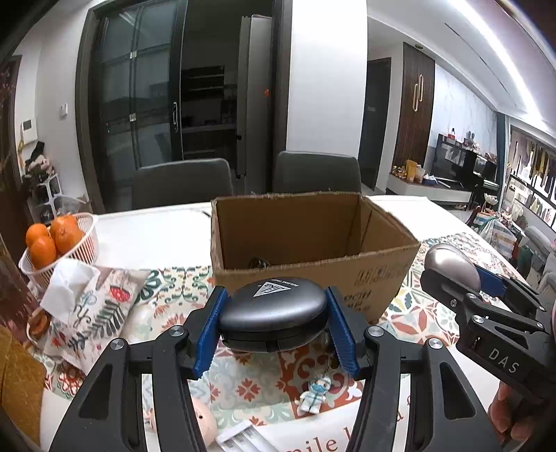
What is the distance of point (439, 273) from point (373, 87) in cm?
351.6

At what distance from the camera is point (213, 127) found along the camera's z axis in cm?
279.5

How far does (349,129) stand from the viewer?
137.6cm

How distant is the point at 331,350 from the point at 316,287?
0.200 metres

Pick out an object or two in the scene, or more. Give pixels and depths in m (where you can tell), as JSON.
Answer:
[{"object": "white suit", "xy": [312, 396], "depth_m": 0.184}, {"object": "dark round case", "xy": [273, 309], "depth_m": 0.094}, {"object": "printed tissue pouch", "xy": [93, 309]}]

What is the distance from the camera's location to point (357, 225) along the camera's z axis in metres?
0.337

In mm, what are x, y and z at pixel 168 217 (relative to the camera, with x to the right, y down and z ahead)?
(-300, -52, 543)

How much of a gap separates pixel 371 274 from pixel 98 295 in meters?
0.363

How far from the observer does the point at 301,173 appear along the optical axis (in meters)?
0.824

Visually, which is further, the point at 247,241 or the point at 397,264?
the point at 247,241

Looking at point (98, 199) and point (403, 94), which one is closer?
point (98, 199)

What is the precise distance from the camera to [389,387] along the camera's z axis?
0.149 feet

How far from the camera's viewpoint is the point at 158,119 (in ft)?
3.780

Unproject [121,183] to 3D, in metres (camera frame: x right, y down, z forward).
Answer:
(-1.213, -0.414, 1.326)

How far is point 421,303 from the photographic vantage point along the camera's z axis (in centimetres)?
31.3

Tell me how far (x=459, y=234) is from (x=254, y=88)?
1.521 meters

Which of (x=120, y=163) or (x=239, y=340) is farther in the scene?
(x=120, y=163)

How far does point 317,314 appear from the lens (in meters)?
0.096
